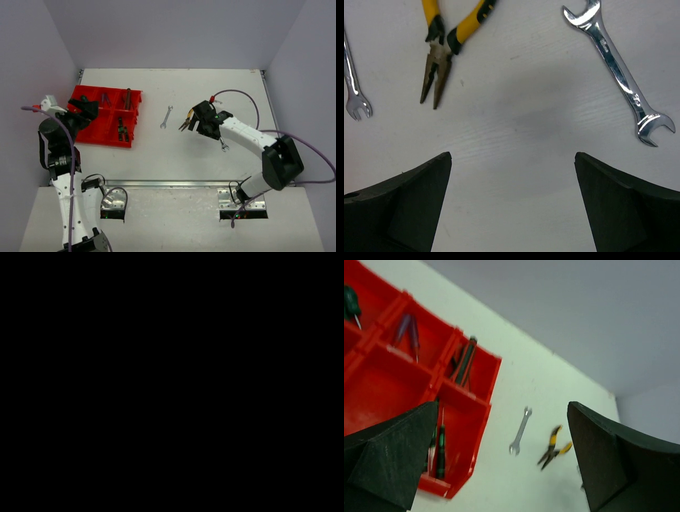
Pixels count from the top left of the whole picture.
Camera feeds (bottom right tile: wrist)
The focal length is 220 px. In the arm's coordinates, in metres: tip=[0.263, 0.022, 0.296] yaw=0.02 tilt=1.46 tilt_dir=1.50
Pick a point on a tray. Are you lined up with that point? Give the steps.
Tray: pixel (488, 378)
Going straight down, the gripper lands at: (389, 467)
Error right in the image ~ 0.147 m
Error up in the image ~ 0.200 m
Image right, in the arm's axes = (cos(yaw), sin(yaw)) = (cos(0.02), sin(0.02)) = (1.000, 0.020)
Image up, in the arm's axes = (-sin(yaw), cos(yaw)) = (-0.020, 1.000)
Move = error right * image right + error up * image up = 0.147 * (1.000, 0.020) + 0.200 * (-0.020, 1.000) = (0.143, 0.203) m
Goal = tip + move = (0.263, 0.022) + (0.143, 0.203) = (0.406, 0.225) m
Distance to move = sqrt(0.143**2 + 0.203**2) = 0.248 m
Lined up (within 0.02 m)? 0.248 >= 0.02, so no
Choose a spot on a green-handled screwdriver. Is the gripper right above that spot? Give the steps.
Green-handled screwdriver: pixel (346, 299)
Going straight down, the gripper lands at: (389, 467)
Error right in the image ~ -0.151 m
Error up in the image ~ 0.266 m
Image right, in the arm's axes = (cos(yaw), sin(yaw)) = (cos(0.02), sin(0.02)) = (1.000, 0.020)
Image up, in the arm's axes = (-sin(yaw), cos(yaw)) = (-0.020, 1.000)
Move = error right * image right + error up * image up = -0.151 * (1.000, 0.020) + 0.266 * (-0.020, 1.000) = (-0.156, 0.263) m
Goal = tip + move = (0.263, 0.022) + (-0.156, 0.263) = (0.107, 0.285) m
Distance to move = sqrt((-0.156)**2 + 0.263**2) = 0.306 m
Lined up (within 0.02 m)? 0.306 >= 0.02, so no
